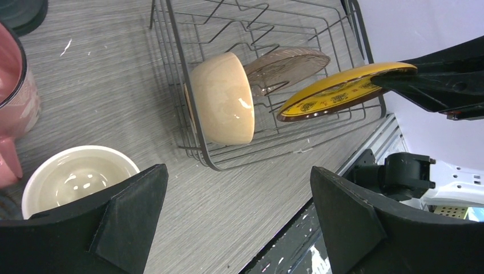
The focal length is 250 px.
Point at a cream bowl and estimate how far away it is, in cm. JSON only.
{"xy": [221, 87], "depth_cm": 25.8}
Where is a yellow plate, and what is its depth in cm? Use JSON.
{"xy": [301, 105], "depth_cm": 29.3}
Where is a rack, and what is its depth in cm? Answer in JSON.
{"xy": [204, 28], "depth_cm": 40.1}
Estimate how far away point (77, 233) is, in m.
0.07
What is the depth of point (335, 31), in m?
0.64
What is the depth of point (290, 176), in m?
0.46
